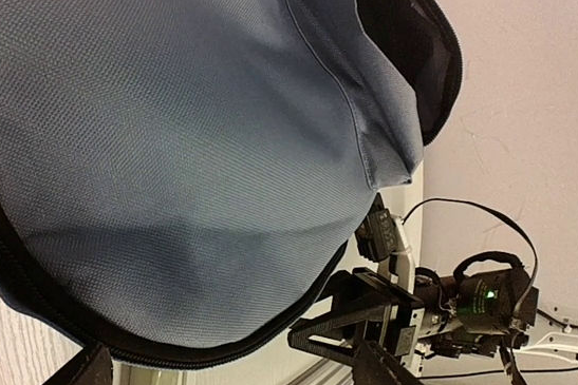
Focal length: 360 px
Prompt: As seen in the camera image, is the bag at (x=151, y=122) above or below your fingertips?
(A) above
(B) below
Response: A

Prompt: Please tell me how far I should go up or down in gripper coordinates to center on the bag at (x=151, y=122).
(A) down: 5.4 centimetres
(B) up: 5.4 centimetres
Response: B

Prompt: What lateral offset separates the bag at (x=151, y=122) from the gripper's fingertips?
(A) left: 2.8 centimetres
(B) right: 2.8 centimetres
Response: A

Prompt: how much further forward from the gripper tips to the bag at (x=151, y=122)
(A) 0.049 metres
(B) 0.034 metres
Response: A

